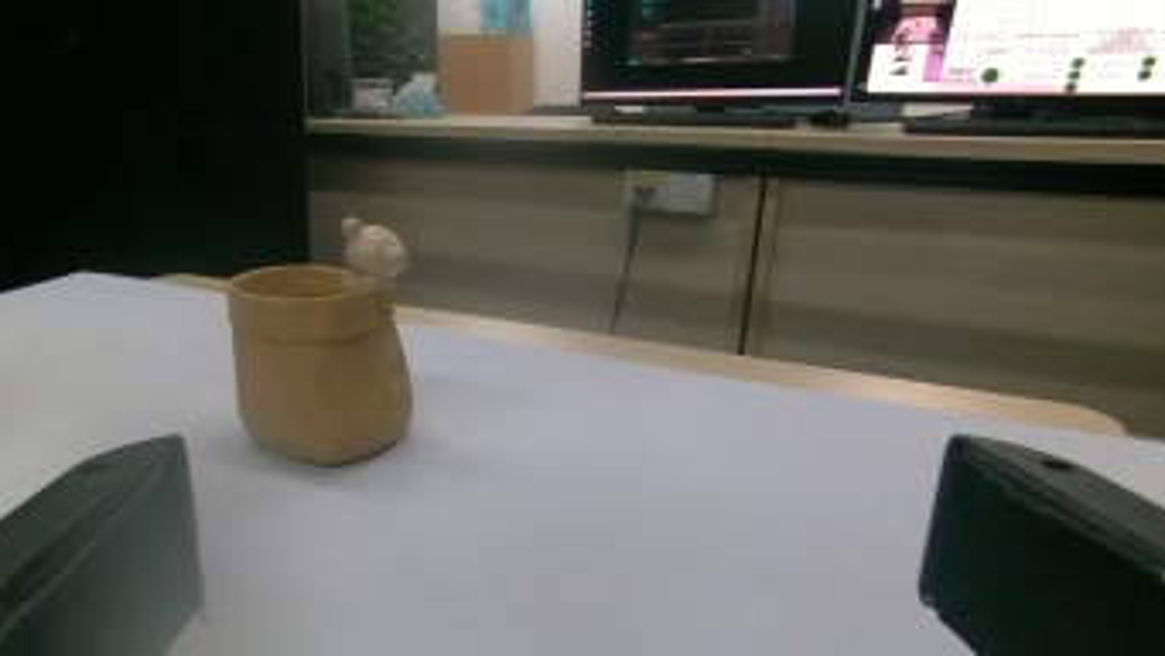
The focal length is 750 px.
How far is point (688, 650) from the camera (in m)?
0.230
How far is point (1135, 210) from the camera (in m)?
1.177
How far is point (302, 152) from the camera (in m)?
1.435
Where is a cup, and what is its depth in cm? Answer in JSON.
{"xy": [322, 380], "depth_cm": 32.5}
